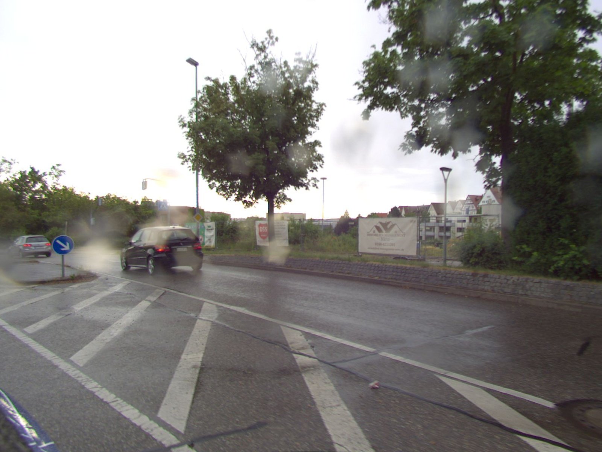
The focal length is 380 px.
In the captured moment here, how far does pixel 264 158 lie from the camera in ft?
45.9

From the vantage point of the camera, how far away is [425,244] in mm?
17935

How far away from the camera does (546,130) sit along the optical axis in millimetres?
7635

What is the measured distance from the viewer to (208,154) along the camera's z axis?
14.5 meters

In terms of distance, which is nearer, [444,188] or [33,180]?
[444,188]

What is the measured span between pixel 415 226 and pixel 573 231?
988cm

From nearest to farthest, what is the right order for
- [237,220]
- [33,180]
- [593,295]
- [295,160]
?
[593,295]
[295,160]
[237,220]
[33,180]

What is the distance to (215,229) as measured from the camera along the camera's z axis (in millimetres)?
25475

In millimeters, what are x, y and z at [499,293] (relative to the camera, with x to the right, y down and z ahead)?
(3893, 1281, 7252)

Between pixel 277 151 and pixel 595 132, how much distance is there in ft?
30.9

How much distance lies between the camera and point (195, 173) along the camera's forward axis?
52.7 ft

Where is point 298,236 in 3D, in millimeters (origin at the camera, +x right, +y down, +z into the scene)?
(-152, 646, 23561)

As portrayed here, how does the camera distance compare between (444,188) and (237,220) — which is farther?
(237,220)

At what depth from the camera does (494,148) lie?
1063 centimetres

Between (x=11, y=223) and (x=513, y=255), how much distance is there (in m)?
54.4

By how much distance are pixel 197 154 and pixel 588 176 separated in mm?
13936

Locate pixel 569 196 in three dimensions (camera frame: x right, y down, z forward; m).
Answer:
(5.35, -0.57, 7.29)

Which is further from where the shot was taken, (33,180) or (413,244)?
(33,180)

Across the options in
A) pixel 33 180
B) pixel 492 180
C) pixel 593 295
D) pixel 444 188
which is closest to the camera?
pixel 593 295

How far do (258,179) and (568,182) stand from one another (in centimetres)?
1036

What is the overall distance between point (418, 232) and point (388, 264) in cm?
788

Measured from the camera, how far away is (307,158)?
53.8ft

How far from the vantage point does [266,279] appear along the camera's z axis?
1069 cm
